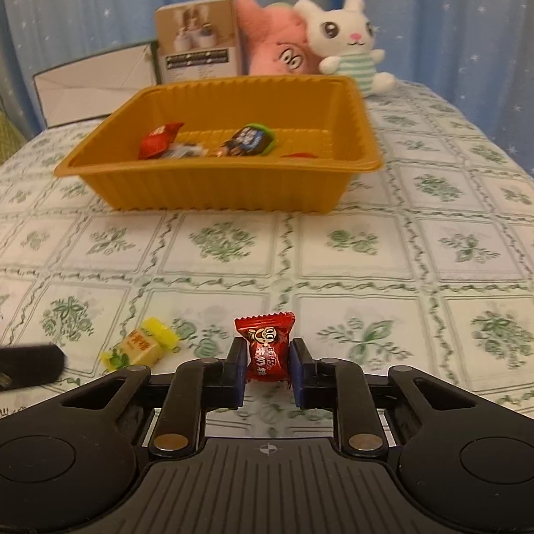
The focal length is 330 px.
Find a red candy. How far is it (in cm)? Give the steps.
Position in the image: (265, 346)
Endpoints: (264, 315), (267, 382)
Span in the image = sqrt((267 - 264)^2 + (382 - 315)^2) = 67 px
Real span ≈ 3.0 cm
Depth = focal length * real span / span in the image = 330 * 3.0 / 67 = 14.8 cm
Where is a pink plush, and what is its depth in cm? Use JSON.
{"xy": [278, 44], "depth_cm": 44.8}
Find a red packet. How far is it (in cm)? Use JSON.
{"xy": [160, 139], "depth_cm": 32.3}
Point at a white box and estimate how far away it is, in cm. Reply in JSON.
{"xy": [95, 86], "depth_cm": 46.9}
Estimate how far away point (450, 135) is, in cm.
37.1
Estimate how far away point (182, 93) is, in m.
0.360
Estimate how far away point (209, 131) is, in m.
0.386
